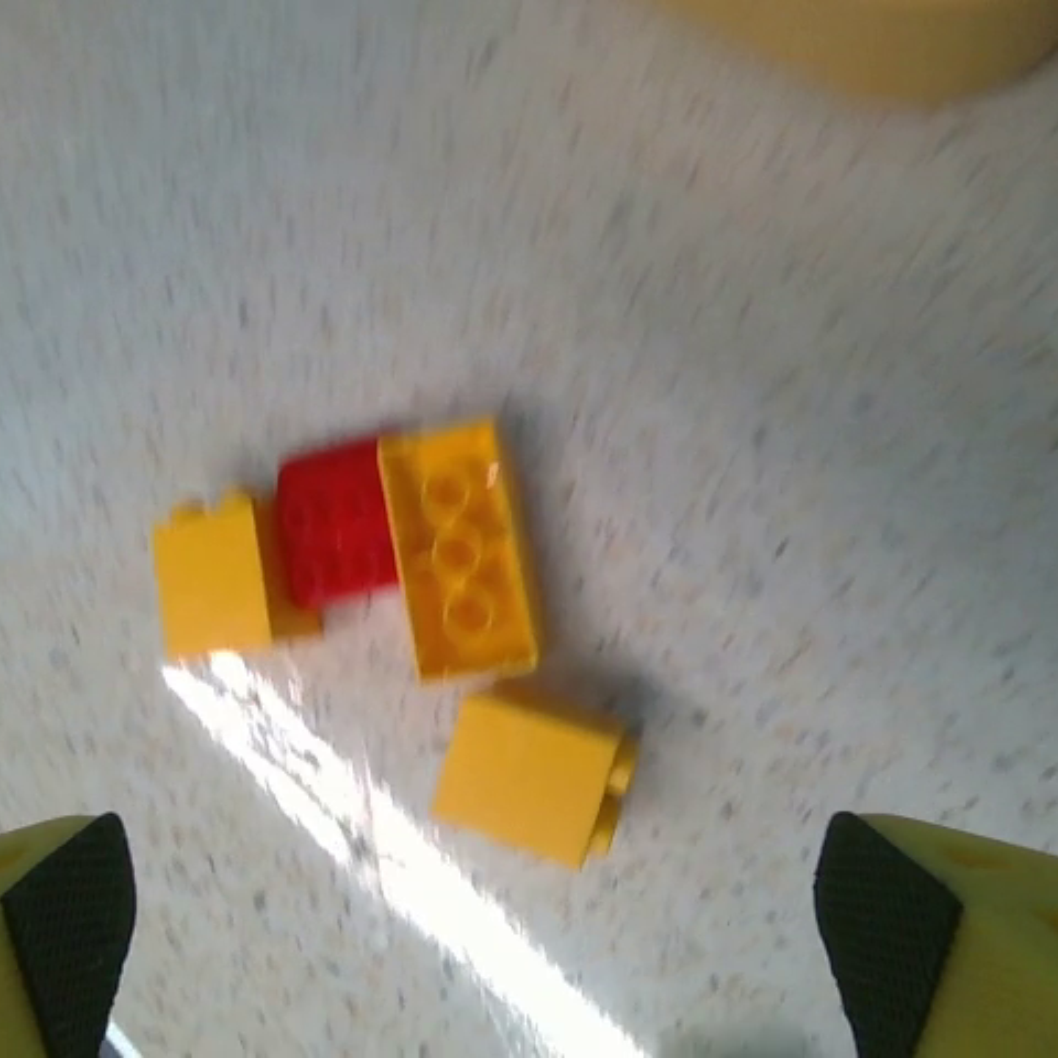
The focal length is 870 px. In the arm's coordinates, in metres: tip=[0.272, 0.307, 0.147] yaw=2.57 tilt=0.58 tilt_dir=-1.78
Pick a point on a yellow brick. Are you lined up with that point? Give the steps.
Yellow brick: at (538, 770)
Going straight down, the gripper lands at: (583, 720)
Gap right in the picture ~ -0.010 m
Gap up in the picture ~ -0.011 m
Picture right, in the arm's axes = (cos(yaw), sin(yaw)) = (cos(2.57), sin(2.57)) = (-0.841, 0.541)
Picture up, in the arm's axes = (-sin(yaw), cos(yaw)) = (-0.541, -0.841)
Move = gap right * picture right + gap up * picture up = -0.010 * (-0.841, 0.541) + (-0.011) * (-0.541, -0.841) = (0.014, 0.004) m
Goal = tip + move = (0.272, 0.307) + (0.014, 0.004) = (0.286, 0.311) m
Distance to move = sqrt(0.014**2 + 0.004**2) = 0.015 m
Lined up (within 0.02 m)? 0.015 < 0.02, so yes
